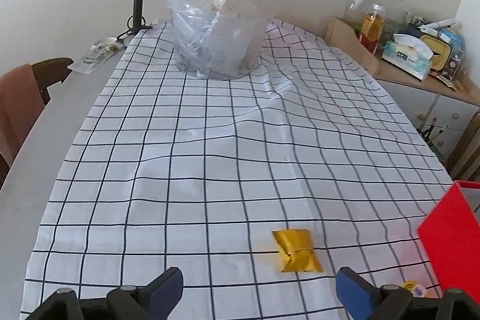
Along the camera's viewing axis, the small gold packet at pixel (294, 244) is 12.4 inches out.
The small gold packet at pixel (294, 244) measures 1.5 inches across.
